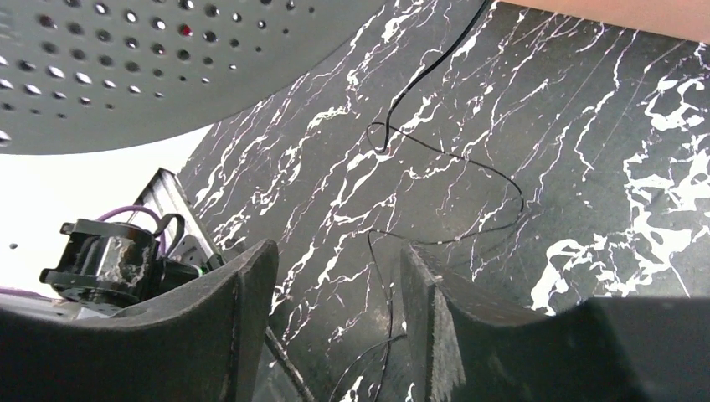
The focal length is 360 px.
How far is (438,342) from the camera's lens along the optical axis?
0.289 feet

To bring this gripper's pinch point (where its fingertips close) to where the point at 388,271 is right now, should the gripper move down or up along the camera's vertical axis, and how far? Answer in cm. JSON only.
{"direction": "down", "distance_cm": 3.9}

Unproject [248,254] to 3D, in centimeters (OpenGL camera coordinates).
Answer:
(-3.7, -1.7, -12.4)

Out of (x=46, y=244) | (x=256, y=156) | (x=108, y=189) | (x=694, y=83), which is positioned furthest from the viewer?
(x=108, y=189)

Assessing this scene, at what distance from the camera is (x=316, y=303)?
335mm

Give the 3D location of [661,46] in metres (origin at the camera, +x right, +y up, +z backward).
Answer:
(0.219, 0.113, -0.257)

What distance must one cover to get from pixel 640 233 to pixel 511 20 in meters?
0.23

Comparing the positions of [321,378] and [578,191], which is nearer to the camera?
[578,191]

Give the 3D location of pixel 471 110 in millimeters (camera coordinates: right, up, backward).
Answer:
(105, 85, -328)

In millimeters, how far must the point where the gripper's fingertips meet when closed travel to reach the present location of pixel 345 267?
189

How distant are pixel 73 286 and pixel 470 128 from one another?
0.38 m

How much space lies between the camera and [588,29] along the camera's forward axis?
296mm

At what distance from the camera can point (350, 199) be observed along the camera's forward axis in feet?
1.20

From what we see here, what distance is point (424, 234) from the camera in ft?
0.99

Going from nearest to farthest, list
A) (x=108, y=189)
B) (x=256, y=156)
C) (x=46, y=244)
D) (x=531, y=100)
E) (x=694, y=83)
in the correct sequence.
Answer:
(x=694, y=83), (x=531, y=100), (x=46, y=244), (x=256, y=156), (x=108, y=189)

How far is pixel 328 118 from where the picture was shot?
0.45m

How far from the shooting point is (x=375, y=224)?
33.6 cm

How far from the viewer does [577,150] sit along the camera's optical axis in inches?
10.22

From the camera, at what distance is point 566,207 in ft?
0.81

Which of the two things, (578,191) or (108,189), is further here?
(108,189)

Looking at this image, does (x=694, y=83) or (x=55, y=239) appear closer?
(x=694, y=83)

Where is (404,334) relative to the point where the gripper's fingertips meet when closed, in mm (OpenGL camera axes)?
(45, -81, -126)

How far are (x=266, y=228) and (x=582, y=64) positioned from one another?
345 millimetres

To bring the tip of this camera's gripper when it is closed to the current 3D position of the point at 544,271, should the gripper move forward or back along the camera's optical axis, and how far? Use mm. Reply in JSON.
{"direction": "forward", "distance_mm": 89}

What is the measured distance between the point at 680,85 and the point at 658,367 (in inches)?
11.75

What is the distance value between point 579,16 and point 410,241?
0.783 feet

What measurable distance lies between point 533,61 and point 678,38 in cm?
9.4
